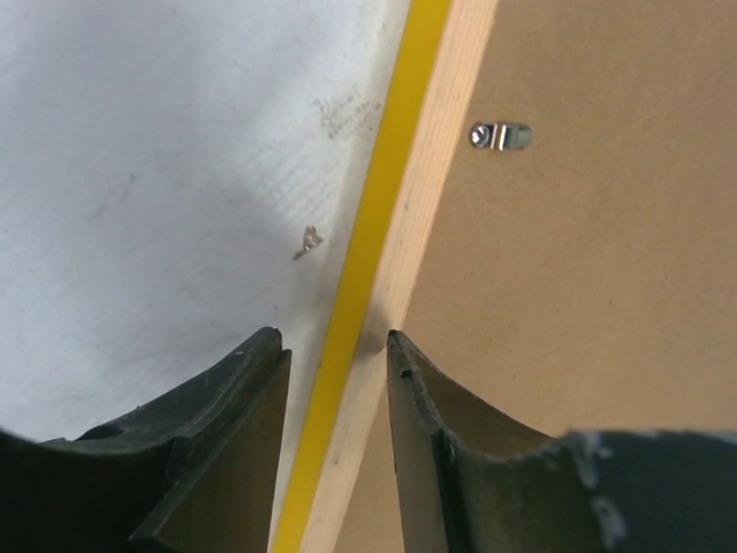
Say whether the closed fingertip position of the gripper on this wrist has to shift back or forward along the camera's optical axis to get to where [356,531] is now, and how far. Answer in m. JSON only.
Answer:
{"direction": "forward", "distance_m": 0.054}

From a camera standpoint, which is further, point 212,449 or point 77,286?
point 77,286

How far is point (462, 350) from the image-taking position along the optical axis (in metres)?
0.185

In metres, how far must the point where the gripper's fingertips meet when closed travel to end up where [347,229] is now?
0.034

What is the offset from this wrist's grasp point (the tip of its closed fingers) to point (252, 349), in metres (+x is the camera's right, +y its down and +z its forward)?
(-0.017, -0.001, -0.030)

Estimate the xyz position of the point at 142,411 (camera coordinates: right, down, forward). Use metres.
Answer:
(-0.038, 0.023, 0.082)

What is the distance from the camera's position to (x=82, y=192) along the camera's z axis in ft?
0.393

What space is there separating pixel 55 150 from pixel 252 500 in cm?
9.2

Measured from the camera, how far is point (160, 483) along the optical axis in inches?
2.16

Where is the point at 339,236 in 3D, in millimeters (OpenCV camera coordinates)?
(-9, -12, 156)

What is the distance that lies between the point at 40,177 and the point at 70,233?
0.015m

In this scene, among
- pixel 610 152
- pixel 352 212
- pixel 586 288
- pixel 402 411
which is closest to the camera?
pixel 402 411

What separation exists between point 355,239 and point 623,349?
149mm

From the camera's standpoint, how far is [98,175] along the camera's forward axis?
120mm

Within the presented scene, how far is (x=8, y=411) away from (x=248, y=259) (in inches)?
3.04

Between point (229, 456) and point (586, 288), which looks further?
point (586, 288)

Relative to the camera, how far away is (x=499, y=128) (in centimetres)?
15.4

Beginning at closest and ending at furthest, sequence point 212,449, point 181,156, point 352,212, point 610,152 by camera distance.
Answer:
1. point 212,449
2. point 181,156
3. point 352,212
4. point 610,152

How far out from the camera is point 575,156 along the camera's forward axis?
0.173 metres

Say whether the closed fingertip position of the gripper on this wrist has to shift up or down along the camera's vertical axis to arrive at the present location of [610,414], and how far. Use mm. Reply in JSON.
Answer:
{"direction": "down", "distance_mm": 49}

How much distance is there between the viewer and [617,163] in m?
0.183

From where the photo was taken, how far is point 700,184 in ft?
0.689

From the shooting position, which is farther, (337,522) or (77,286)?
(337,522)

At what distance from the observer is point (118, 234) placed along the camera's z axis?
127 millimetres

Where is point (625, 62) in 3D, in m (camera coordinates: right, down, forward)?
(0.085, -0.071, 0.167)

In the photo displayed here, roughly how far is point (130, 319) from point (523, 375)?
5.92 inches

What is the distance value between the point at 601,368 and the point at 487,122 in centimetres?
13.7
